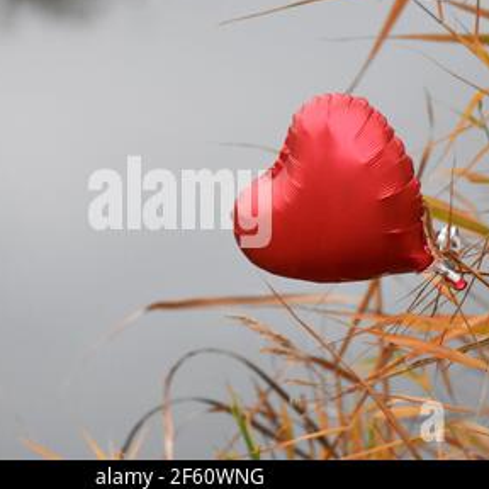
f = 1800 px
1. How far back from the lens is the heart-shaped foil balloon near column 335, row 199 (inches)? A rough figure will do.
94 in, roughly.
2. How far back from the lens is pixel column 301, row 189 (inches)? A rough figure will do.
95 in, roughly.
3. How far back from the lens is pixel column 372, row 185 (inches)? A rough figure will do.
94 in, roughly.
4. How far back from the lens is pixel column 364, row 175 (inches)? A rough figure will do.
94 in, roughly.
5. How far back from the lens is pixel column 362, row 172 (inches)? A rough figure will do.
94 in, roughly.
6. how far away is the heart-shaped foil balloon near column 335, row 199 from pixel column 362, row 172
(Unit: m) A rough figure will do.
Close to 0.05 m.
